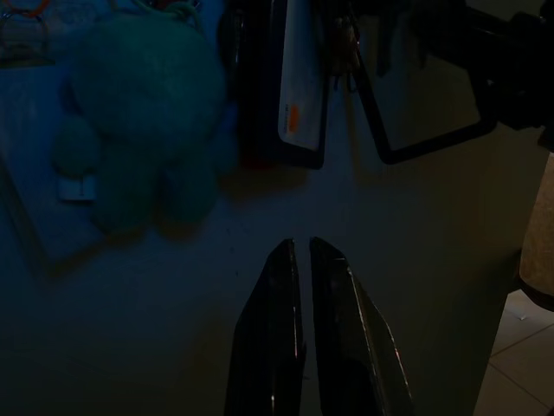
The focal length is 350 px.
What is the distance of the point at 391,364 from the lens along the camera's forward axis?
0.07 meters

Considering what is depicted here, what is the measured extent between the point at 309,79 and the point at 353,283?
144mm

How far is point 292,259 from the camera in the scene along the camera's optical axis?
0.308 ft

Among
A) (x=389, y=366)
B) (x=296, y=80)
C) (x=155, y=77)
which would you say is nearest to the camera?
(x=389, y=366)

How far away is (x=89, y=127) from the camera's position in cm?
14.5

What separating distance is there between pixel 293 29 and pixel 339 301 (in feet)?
0.47

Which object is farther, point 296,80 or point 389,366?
point 296,80

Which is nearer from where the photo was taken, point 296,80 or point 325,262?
point 325,262

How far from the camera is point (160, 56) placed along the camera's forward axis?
140 millimetres

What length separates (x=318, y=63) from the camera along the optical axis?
20.2 cm

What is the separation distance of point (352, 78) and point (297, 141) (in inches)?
2.49

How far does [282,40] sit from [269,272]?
0.397 ft

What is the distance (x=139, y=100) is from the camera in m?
0.14

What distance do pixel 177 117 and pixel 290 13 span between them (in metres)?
0.07

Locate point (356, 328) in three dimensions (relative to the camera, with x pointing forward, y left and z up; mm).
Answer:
(69, -16, -24)

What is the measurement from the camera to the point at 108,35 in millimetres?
136

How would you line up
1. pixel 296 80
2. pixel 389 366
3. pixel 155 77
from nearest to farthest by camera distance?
pixel 389 366 → pixel 155 77 → pixel 296 80

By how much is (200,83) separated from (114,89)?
0.114 ft

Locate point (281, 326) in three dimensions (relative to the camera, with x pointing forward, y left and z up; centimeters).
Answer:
(7.5, -0.1, -2.5)

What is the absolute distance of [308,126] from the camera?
0.20 m

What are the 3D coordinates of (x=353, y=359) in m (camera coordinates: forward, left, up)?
(0.063, -0.014, -0.028)

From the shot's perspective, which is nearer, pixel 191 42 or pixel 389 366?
pixel 389 366

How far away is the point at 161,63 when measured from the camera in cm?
13.9
